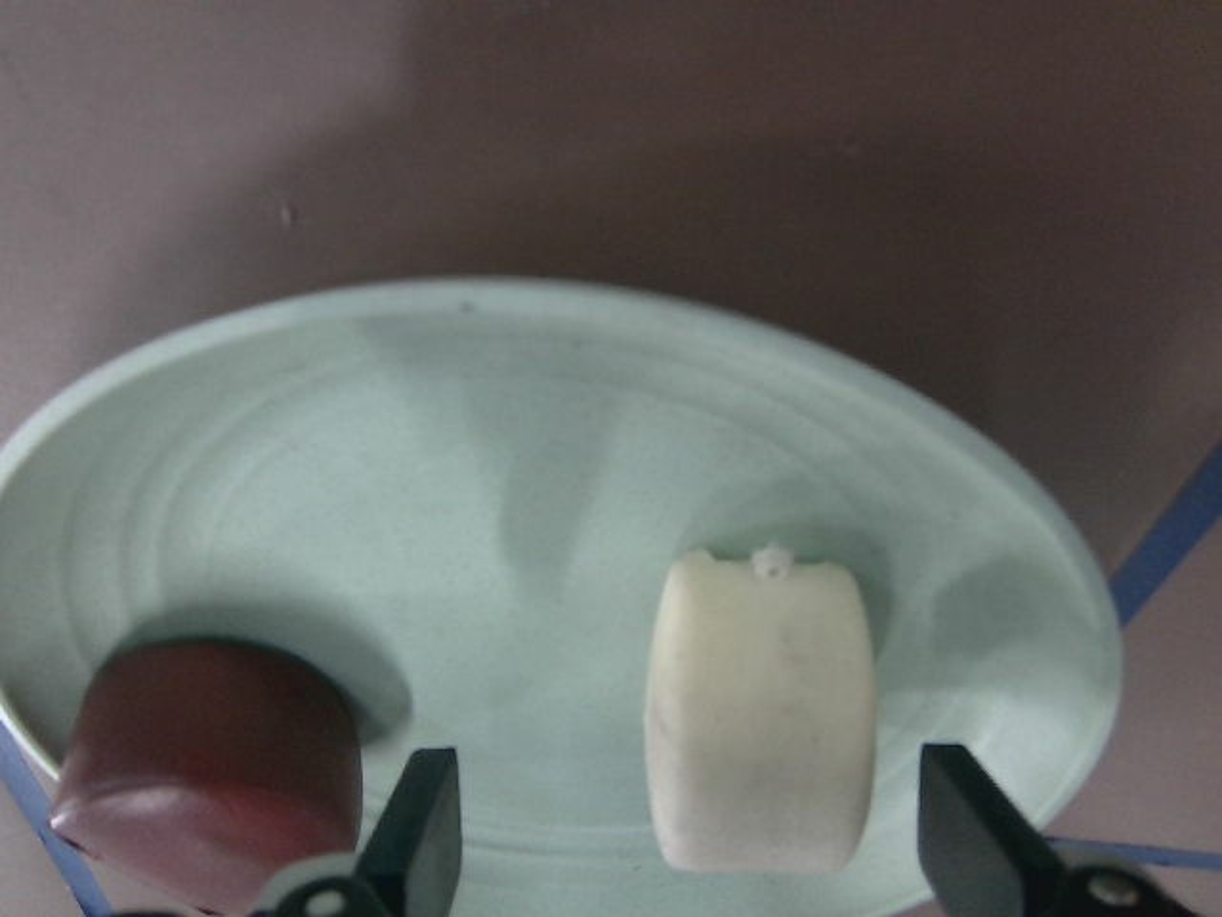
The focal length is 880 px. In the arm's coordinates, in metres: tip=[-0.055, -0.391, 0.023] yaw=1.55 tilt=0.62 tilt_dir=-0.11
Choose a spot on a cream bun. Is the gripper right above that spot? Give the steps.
Cream bun: pixel (760, 705)
Where the gripper would land: (684, 778)
Offset right in the picture ≈ 0.010 m
Offset up in the picture ≈ 0.030 m
Picture right, in the arm's axes = (cos(yaw), sin(yaw)) = (cos(1.55), sin(1.55)) = (0.021, 1.000)
Picture up, in the arm's axes = (-sin(yaw), cos(yaw)) = (-1.000, 0.021)
Move = offset right × picture right + offset up × picture up = 0.010 × (0.021, 1.000) + 0.030 × (-1.000, 0.021) = (-0.030, 0.011) m
Goal = tip + move = (-0.055, -0.391) + (-0.030, 0.011) = (-0.085, -0.380) m
Distance to move = √((-0.030)² + 0.011²) = 0.032 m
Lined up (within 0.02 m)? 0.032 ≥ 0.02, so no
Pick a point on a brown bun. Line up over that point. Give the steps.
Brown bun: pixel (212, 763)
Where the gripper would land: (684, 778)
Offset right in the picture ≈ -0.083 m
Offset up in the picture ≈ 0.008 m
Picture right, in the arm's axes = (cos(yaw), sin(yaw)) = (cos(1.55), sin(1.55)) = (0.021, 1.000)
Picture up, in the arm's axes = (-sin(yaw), cos(yaw)) = (-1.000, 0.021)
Move = offset right × picture right + offset up × picture up = -0.083 × (0.021, 1.000) + 0.008 × (-1.000, 0.021) = (-0.010, -0.083) m
Goal = tip + move = (-0.055, -0.391) + (-0.010, -0.083) = (-0.065, -0.474) m
Distance to move = √((-0.010)² + (-0.083)²) = 0.084 m
Lined up before the move (within 0.02 m)? 0.084 ≥ 0.02, so no
